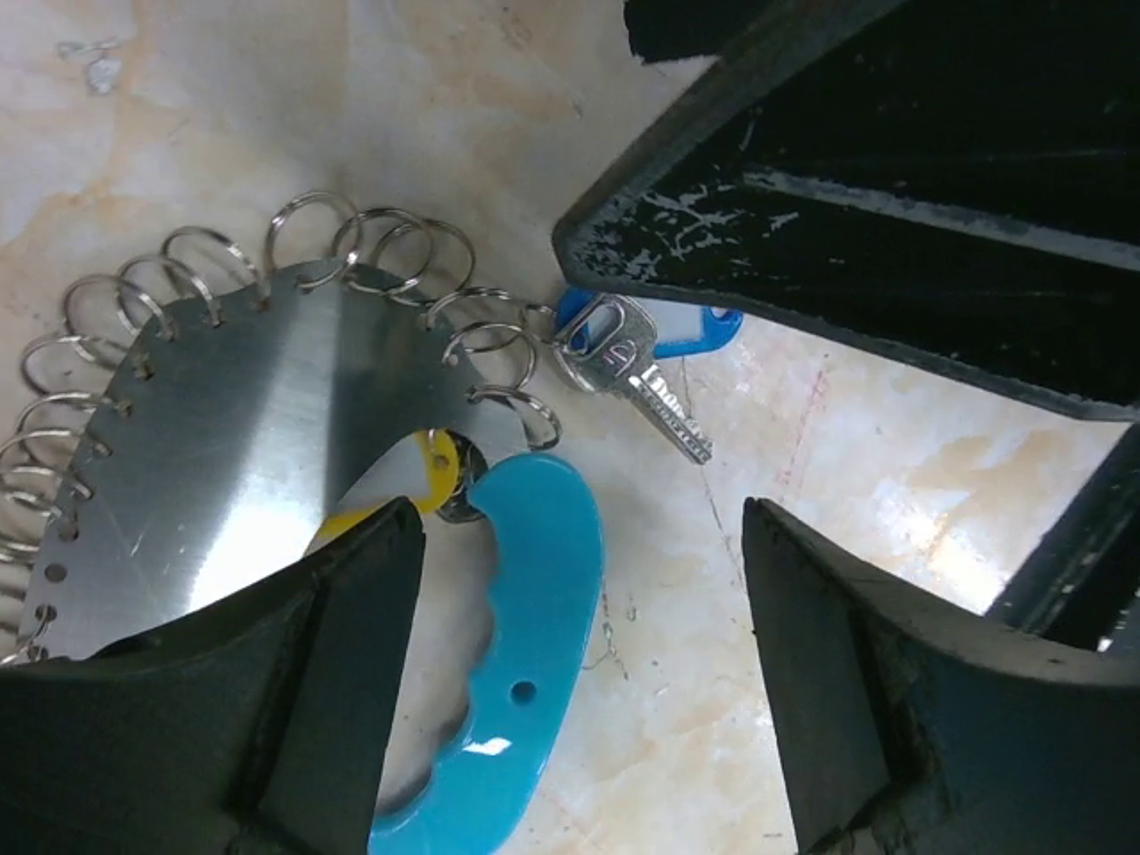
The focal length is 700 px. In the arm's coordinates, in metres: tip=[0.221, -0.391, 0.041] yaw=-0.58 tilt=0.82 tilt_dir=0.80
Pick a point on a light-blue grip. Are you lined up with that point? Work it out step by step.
Light-blue grip: at (540, 506)
Spot straight below the gripper: (571, 505)
Error right in the picture: about -0.007 m
Error up in the picture: about 0.000 m
Picture right, in the arm's axes = (cos(yaw), sin(yaw)) = (cos(-0.58), sin(-0.58)) = (0.836, -0.548)
Picture up, in the arm's axes = (-sin(yaw), cos(yaw)) = (0.548, 0.836)
Move = error right * picture right + error up * picture up = -0.007 * (0.836, -0.548) + 0.000 * (0.548, 0.836) = (-0.006, 0.004) m
Target = tip + move = (0.221, -0.391) + (-0.006, 0.004) = (0.215, -0.387) m
Length of the move = sqrt((-0.006)^2 + 0.004^2) = 0.007 m
Lined up (within 0.02 m)? 0.007 < 0.02, so yes
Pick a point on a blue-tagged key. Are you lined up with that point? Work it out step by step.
Blue-tagged key: at (690, 328)
Spot straight below the gripper: (571, 505)
Error right in the picture: about 0.033 m
Error up in the picture: about 0.042 m
Picture right, in the arm's axes = (cos(yaw), sin(yaw)) = (cos(-0.58), sin(-0.58)) = (0.836, -0.548)
Picture up, in the arm's axes = (-sin(yaw), cos(yaw)) = (0.548, 0.836)
Move = error right * picture right + error up * picture up = 0.033 * (0.836, -0.548) + 0.042 * (0.548, 0.836) = (0.051, 0.017) m
Target = tip + move = (0.221, -0.391) + (0.051, 0.017) = (0.272, -0.374) m
Length of the move = sqrt(0.051^2 + 0.017^2) = 0.054 m
Lined up (within 0.02 m)? 0.054 >= 0.02, so no
